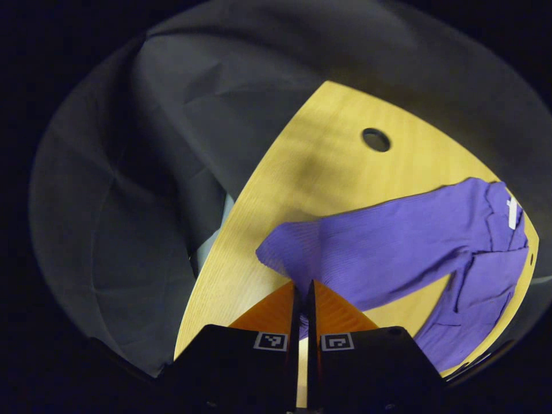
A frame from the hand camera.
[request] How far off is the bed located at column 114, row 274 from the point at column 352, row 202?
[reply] Not in this picture.
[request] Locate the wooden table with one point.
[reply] column 325, row 172
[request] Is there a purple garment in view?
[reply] Yes.
